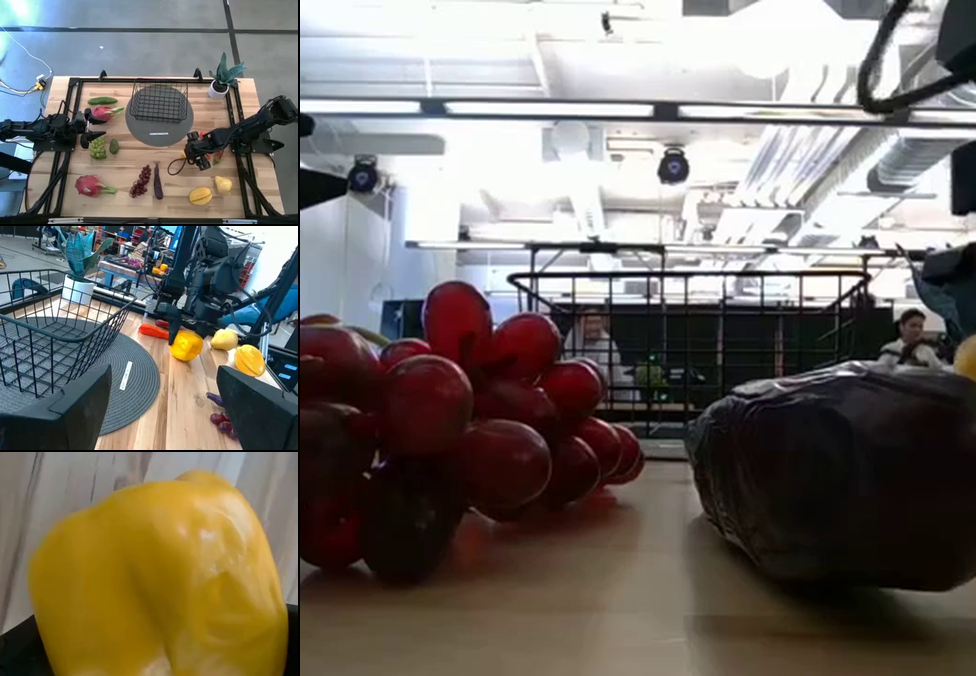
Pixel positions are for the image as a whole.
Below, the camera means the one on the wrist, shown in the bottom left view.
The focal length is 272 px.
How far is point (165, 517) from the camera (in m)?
0.06
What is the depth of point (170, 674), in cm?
6.9
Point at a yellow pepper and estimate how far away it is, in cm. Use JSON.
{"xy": [161, 597], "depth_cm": 6.3}
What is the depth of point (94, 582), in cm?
6.4
